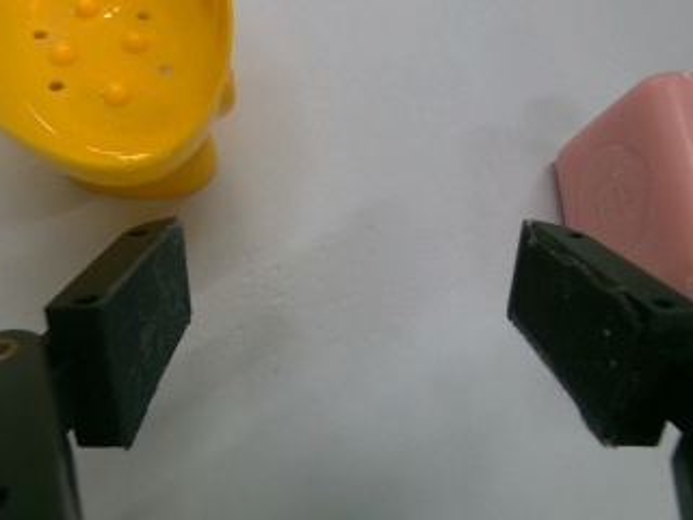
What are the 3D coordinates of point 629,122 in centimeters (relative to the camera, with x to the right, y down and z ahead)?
(9.4, -4.6, 16.2)

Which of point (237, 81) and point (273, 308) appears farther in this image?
point (237, 81)

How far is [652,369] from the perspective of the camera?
0.245ft

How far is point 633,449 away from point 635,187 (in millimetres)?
87

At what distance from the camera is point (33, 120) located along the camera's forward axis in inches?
4.57

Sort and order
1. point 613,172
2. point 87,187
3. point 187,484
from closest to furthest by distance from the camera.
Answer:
point 187,484
point 87,187
point 613,172

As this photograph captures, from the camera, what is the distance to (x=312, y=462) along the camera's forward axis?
0.133 metres

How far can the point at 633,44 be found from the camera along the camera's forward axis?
0.252m

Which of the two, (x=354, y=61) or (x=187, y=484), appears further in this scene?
(x=354, y=61)

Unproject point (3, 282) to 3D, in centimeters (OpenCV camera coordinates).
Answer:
(-9.9, 0.7, 12.9)

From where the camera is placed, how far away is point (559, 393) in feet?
0.532

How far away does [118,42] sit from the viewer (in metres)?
0.143

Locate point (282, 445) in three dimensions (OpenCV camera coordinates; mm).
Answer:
(-18, 53, 133)

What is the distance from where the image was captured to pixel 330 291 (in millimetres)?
154

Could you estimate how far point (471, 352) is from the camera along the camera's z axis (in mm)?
159

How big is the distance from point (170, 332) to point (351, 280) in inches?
3.00

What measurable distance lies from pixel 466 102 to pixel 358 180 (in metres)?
0.068

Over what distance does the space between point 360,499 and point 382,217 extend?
0.300ft

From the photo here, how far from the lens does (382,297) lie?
0.158 m

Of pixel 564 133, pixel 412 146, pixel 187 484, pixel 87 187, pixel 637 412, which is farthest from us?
pixel 564 133

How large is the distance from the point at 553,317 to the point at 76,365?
0.280 ft

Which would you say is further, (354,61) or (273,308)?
(354,61)

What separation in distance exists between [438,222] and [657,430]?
0.354 ft
